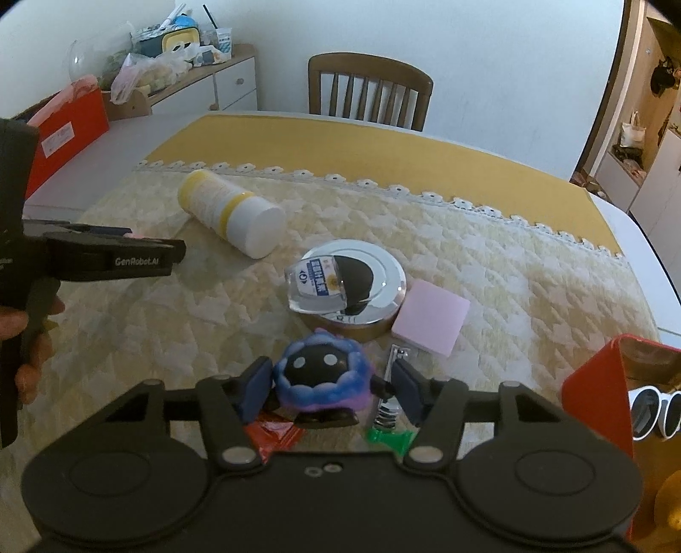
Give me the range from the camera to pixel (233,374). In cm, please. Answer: around 19 cm
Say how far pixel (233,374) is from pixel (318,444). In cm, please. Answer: around 7 cm
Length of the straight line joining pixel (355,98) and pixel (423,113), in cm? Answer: around 29 cm
